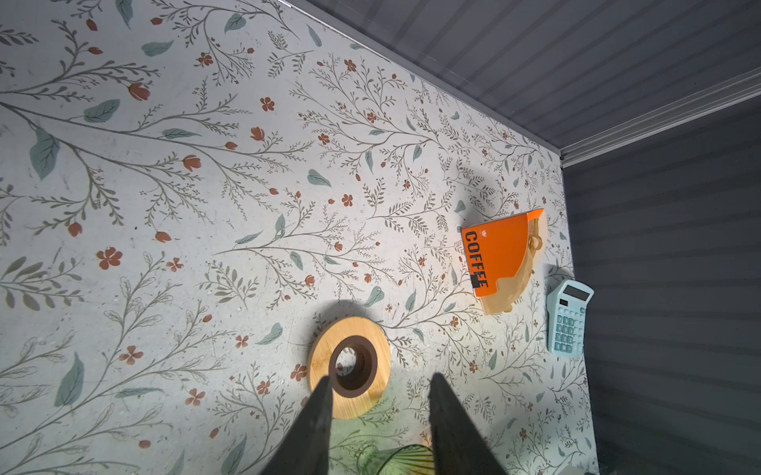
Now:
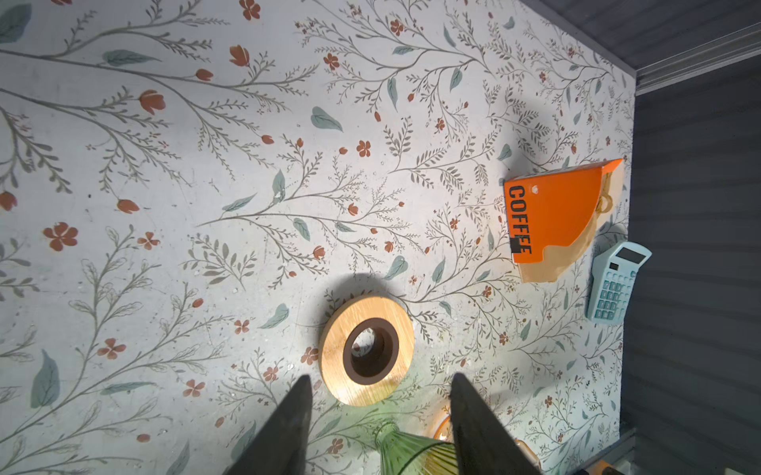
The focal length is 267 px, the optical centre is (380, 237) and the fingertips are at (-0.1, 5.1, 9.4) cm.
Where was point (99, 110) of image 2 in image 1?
[153, 167]
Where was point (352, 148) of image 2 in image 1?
[338, 199]
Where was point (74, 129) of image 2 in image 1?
[134, 180]
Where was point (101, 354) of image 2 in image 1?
[122, 360]
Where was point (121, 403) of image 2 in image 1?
[131, 407]
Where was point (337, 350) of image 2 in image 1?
[324, 362]
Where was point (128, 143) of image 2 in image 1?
[170, 191]
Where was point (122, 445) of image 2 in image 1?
[125, 450]
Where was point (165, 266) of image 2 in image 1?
[185, 285]
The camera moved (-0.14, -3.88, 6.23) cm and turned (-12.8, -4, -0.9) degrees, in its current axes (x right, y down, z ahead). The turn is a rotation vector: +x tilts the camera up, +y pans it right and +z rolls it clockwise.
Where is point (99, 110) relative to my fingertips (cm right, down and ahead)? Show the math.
In image 1: (153, 167)
Lens distortion: small
With the camera's turn undone = (153, 167) rotated by (12.8, 4, 0.9) degrees = (167, 101)
Disparity in x = 167 − 99 = 68 px
Pixels from centre = 167 − 380 = -213 px
Depth = (focal length × move right − pixels from centre × move ahead) ÷ disparity = (267 × (-0.14) − (-213) × 6.23) ÷ 68 = (-37.38 − (-1326.99)) ÷ 68 = 1289.61 ÷ 68 = 19.0 cm
Right of the camera ≈ -20.1 cm
Down from the camera ≈ -8.5 cm
From the fingertips = (right, down, depth) − fingertips = (-20.1, -8.5, 19.0) − (-0.1, 5.1, 9.4) = (-20.0, -13.6, 9.6) cm
Between the fingers? no
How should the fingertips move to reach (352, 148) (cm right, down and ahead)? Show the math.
In image 1: (338, 199)
Lens distortion: small, but non-square pixels can throw off triangulation
Estimated depth ≈ 27.2 cm
Right of the camera ≈ -2.8 cm
Down from the camera ≈ -8.5 cm
From the fingertips = (right, down, depth) − fingertips = (-2.8, -8.5, 27.2) − (-0.1, 5.1, 9.4) = (-2.7, -13.6, 17.8) cm
Between the fingers? no
